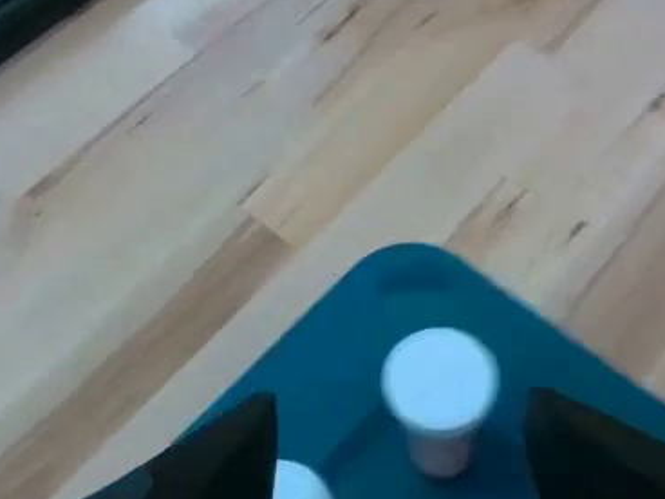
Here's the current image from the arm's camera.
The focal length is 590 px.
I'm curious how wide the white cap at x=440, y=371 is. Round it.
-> 1 inch
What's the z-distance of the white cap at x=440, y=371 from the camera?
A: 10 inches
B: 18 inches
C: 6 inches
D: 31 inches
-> C
